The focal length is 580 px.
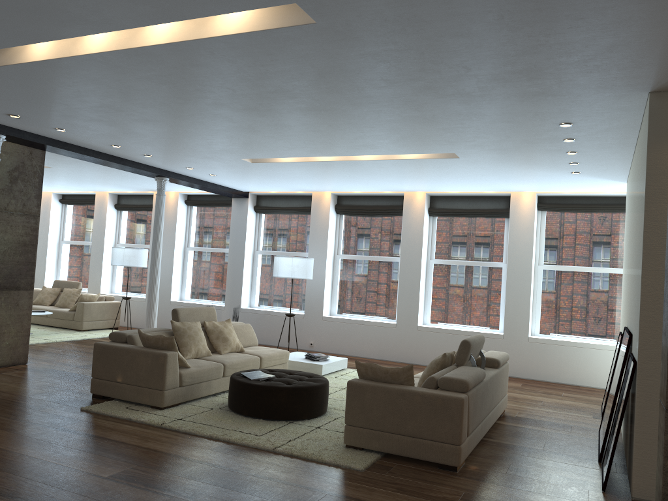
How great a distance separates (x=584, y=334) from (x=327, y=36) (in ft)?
24.3

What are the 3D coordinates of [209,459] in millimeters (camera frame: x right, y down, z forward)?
(-962, 1611, 4457)

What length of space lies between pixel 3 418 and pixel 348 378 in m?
4.38

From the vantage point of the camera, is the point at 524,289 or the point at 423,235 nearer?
the point at 524,289

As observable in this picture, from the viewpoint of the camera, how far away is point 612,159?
6.60 m

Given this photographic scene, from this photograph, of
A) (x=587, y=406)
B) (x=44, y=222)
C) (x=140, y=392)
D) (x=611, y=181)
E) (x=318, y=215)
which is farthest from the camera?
(x=44, y=222)

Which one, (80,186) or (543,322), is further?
(80,186)

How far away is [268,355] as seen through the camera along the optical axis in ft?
24.9

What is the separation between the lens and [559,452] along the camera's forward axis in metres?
5.27

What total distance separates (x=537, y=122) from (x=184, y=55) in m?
3.16

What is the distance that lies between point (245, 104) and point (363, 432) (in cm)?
311

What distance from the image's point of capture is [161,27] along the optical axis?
4.01 m

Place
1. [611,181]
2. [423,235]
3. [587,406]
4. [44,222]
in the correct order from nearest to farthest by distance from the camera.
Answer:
[587,406] < [611,181] < [423,235] < [44,222]

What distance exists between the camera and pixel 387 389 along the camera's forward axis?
4785 mm

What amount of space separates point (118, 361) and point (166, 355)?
0.63 m

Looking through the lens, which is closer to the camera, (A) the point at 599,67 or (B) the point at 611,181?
(A) the point at 599,67

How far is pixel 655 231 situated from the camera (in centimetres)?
425

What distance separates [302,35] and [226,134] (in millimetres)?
3074

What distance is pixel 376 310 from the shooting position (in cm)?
1076

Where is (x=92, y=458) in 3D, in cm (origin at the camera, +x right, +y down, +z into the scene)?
(-180, 155, 431)

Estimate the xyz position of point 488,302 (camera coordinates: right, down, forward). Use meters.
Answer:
(2.66, 0.89, 9.92)

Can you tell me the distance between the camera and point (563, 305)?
942 cm

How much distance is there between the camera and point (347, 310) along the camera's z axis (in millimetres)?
11009
